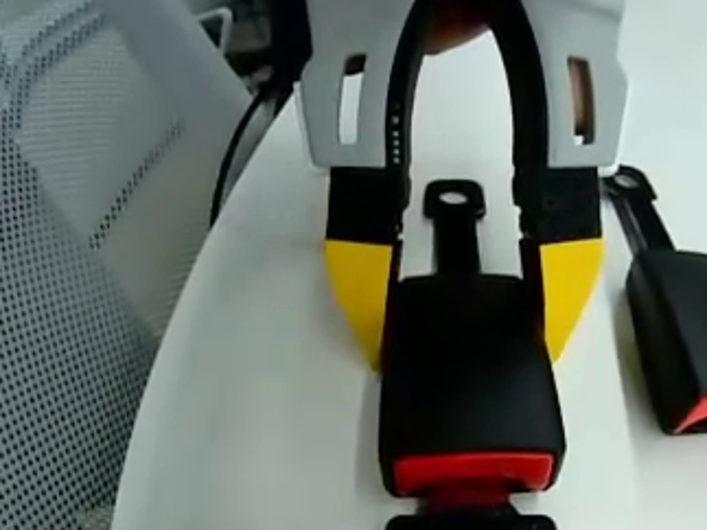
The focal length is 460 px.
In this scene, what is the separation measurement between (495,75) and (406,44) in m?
0.240

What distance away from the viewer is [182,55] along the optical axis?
0.895ft

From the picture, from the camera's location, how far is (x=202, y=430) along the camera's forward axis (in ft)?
0.531

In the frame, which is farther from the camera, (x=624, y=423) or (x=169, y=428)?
(x=169, y=428)

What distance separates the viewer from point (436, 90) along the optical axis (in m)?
0.322

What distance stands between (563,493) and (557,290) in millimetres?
68

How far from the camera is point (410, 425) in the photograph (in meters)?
0.118

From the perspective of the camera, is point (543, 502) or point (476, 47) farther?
point (476, 47)

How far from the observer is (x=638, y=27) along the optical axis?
0.461 m

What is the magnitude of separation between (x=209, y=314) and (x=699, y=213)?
10.17 inches

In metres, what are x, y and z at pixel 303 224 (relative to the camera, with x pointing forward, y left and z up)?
(0.232, 0.025, 0.020)

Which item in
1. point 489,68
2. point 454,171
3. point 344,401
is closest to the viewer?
point 344,401

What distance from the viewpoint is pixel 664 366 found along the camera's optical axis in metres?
0.129

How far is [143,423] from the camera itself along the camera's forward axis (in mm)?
168

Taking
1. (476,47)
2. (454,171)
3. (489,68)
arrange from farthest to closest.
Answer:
(476,47) > (489,68) > (454,171)

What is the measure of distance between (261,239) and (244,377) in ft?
0.254

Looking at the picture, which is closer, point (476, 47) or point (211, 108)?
point (211, 108)

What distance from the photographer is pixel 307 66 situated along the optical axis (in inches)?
5.39

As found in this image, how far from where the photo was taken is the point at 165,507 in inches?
5.62

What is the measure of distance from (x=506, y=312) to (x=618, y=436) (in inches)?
2.37

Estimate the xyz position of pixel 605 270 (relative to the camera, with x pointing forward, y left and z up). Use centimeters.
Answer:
(18.5, -11.0, 0.1)

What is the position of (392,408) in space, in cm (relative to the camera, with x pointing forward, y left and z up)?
(12.3, -1.0, -3.9)

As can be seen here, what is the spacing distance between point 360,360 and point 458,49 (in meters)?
0.326
